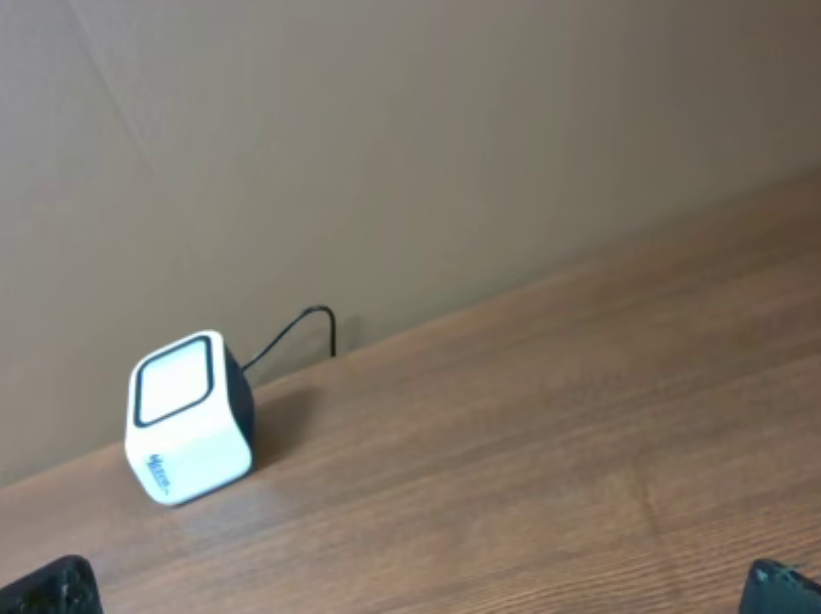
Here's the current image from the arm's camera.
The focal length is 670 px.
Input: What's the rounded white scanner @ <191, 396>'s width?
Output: approx. 10.4 cm
